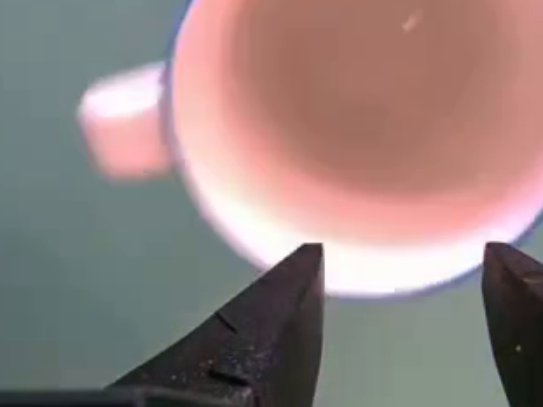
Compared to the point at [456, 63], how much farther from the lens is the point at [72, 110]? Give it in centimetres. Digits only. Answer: 3.8
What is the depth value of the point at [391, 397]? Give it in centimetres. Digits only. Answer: 25.8
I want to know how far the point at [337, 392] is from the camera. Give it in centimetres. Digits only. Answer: 26.3
